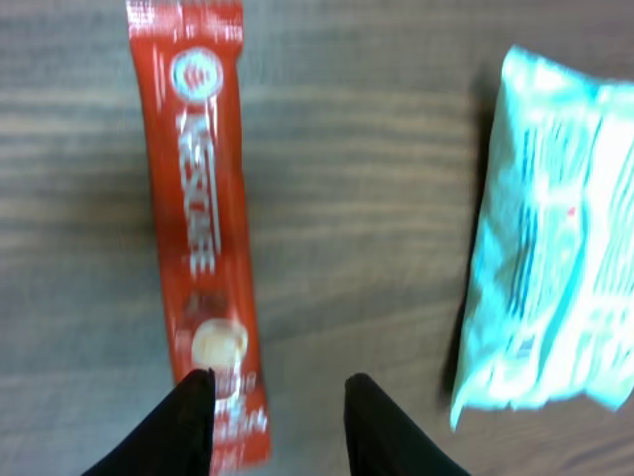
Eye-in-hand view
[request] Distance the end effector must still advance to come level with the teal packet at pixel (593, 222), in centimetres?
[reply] 6.3
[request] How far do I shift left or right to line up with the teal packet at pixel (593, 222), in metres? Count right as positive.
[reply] +0.106
